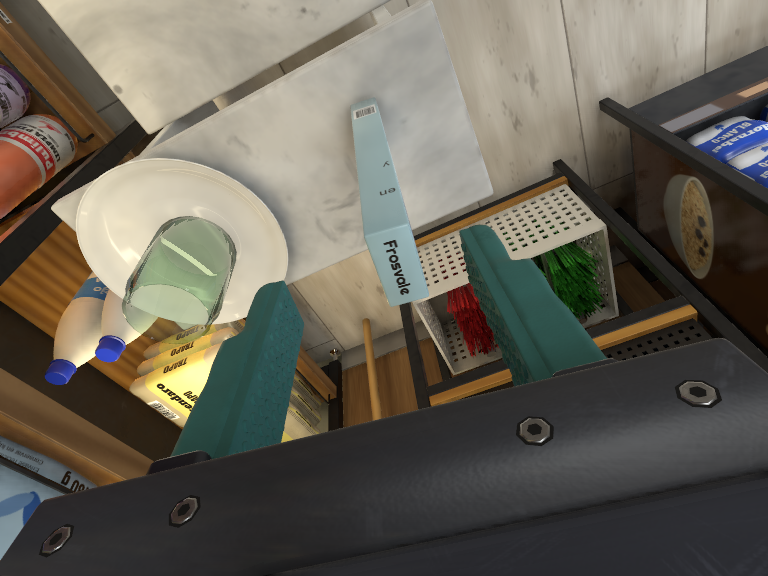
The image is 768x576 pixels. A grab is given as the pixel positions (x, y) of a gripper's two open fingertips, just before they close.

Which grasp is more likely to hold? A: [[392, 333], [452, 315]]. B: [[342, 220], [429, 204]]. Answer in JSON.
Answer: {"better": "B", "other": "misses"}

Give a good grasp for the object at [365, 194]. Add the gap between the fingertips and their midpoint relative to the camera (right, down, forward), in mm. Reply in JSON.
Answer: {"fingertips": [[354, 248], [431, 226]], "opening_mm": 46, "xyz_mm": [5, -29, 250]}

